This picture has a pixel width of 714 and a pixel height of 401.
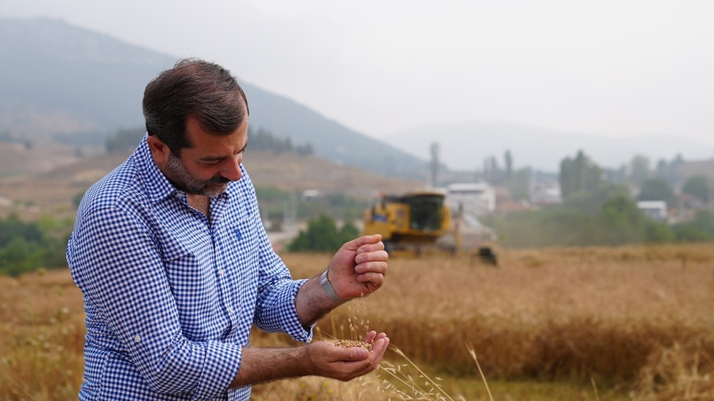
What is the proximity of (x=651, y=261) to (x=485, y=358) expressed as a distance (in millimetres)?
17032

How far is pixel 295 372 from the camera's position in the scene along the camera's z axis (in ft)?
6.57

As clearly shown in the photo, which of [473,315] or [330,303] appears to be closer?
[330,303]

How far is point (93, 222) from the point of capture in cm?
187

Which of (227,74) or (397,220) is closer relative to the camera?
(227,74)

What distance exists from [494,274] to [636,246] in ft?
60.4

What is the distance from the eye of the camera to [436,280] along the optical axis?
1435 centimetres

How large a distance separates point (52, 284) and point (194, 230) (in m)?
22.8

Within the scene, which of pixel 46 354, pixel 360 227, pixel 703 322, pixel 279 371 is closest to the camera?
pixel 279 371

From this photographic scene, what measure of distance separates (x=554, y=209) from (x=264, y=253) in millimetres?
78064

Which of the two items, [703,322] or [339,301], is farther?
[703,322]

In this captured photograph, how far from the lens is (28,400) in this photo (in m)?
4.88

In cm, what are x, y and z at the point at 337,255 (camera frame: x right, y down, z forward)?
(-6, 17, 220)

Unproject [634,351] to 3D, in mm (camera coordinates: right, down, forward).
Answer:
(3372, 1841, 8516)

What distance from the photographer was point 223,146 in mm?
1944

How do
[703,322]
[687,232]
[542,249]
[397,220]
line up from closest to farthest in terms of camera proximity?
[703,322] → [397,220] → [542,249] → [687,232]

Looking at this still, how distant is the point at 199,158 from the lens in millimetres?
1956

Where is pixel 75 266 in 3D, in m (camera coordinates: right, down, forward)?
(-0.78, 0.19, 1.96)

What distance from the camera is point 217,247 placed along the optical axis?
2.11 m

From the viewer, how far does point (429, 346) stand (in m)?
9.34

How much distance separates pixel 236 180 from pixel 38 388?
4.06 meters

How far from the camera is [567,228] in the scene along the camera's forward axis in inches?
2126

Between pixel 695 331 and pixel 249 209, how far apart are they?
729cm
